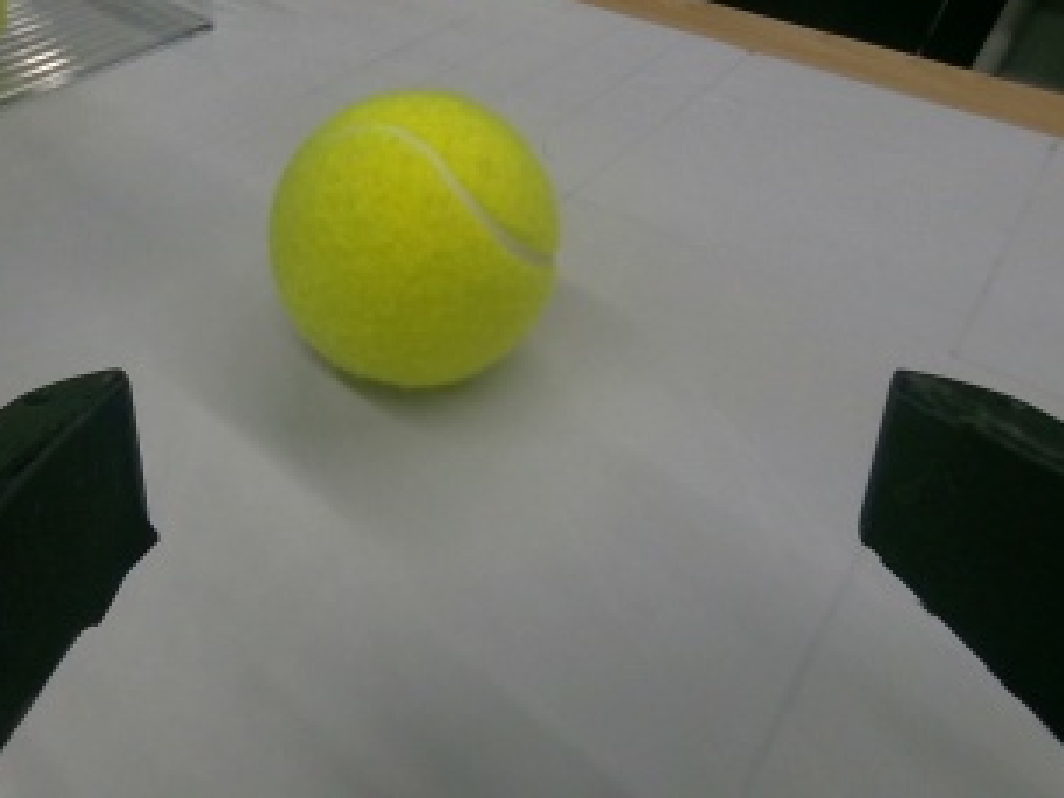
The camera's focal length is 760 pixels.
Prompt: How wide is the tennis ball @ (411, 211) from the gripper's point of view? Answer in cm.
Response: 6 centimetres

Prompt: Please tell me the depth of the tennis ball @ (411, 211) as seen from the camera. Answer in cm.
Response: 14 centimetres

